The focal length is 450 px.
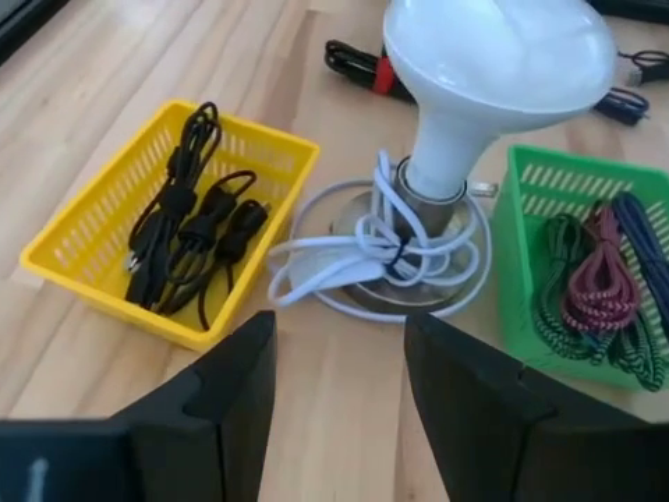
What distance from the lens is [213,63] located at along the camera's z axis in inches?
16.88

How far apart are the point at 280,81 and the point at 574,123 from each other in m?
0.284

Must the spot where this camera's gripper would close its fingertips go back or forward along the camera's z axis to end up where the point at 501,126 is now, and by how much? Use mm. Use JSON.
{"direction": "forward", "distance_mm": 69}

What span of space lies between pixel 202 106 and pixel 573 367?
27.9cm

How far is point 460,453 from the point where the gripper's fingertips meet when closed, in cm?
3.9

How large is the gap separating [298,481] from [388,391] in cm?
7.1

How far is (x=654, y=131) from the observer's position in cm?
45.5

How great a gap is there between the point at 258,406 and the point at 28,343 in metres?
0.237

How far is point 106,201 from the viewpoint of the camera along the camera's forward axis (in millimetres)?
263

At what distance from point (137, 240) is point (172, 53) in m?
0.242

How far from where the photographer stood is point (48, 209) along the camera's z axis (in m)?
0.305

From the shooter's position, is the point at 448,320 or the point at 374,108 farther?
the point at 374,108

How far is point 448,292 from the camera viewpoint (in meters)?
0.286

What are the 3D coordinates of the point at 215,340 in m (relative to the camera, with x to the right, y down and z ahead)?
(-0.058, 0.043, 0.213)

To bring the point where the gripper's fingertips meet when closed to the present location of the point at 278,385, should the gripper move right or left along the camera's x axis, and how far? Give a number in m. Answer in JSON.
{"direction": "left", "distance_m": 0.035}

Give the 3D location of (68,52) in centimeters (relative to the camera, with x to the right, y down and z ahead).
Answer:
(-25.2, -18.9, 41.0)

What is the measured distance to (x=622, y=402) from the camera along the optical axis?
281 millimetres

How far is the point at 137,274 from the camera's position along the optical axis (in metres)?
0.263

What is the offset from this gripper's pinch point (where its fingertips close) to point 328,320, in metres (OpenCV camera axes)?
(-0.007, 0.024, 0.177)

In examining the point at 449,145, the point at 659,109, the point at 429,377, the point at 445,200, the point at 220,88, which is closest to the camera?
the point at 429,377

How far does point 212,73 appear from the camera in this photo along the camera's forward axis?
0.420 meters

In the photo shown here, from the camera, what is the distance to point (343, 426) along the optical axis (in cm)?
25.0

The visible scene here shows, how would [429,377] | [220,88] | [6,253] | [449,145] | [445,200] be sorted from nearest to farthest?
[429,377], [449,145], [445,200], [6,253], [220,88]

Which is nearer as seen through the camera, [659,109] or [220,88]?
[220,88]

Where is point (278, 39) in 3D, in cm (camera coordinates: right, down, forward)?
(-6.0, -22.0, 46.7)

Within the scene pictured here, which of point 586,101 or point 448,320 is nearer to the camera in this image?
point 586,101

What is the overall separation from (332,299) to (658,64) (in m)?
0.457
